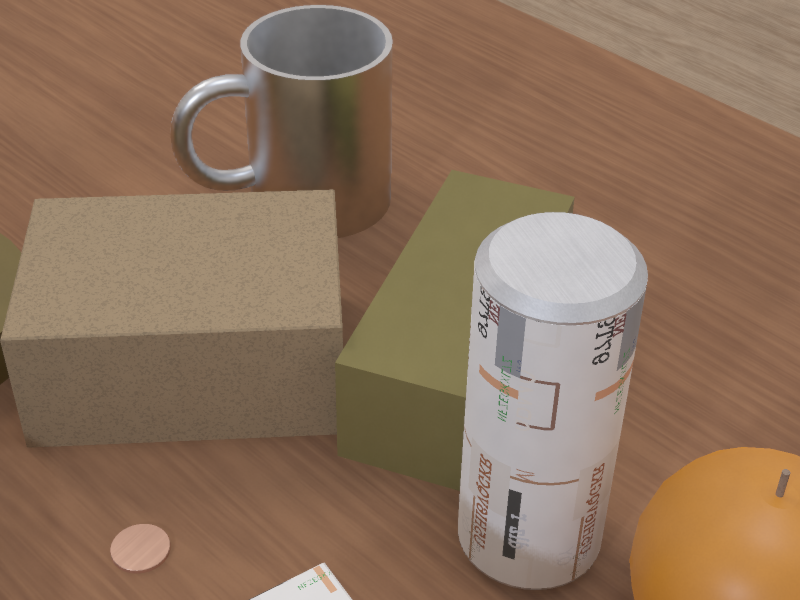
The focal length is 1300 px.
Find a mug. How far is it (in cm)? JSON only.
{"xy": [306, 111], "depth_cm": 57.6}
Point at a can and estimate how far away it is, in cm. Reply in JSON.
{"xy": [546, 395], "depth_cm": 40.0}
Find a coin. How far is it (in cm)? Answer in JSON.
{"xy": [140, 548], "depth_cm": 47.6}
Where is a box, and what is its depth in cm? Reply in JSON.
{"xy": [176, 318], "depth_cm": 48.8}
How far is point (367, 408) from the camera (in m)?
0.492
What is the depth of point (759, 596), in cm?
38.8
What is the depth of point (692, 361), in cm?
56.0
